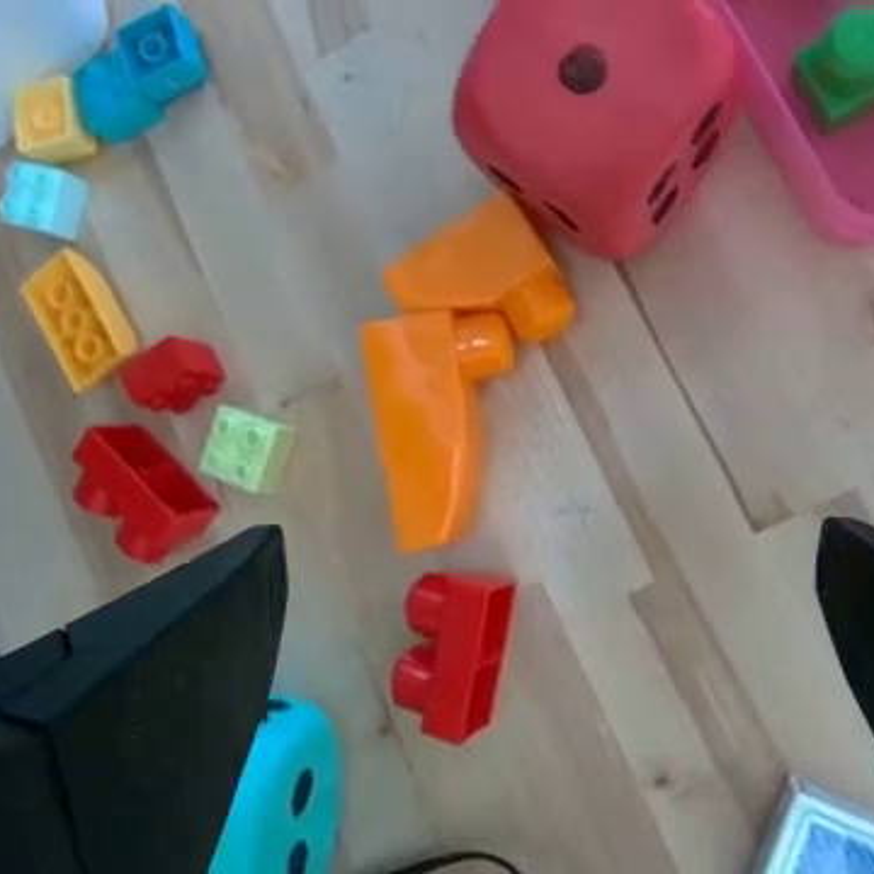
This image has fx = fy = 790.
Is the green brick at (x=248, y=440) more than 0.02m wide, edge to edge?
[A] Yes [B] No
[A] Yes
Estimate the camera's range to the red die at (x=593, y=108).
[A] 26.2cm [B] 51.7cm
[A] 26.2cm
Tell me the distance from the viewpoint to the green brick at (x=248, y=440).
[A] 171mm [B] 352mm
[B] 352mm
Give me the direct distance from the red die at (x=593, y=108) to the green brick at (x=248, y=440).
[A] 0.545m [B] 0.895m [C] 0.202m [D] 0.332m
[C] 0.202m
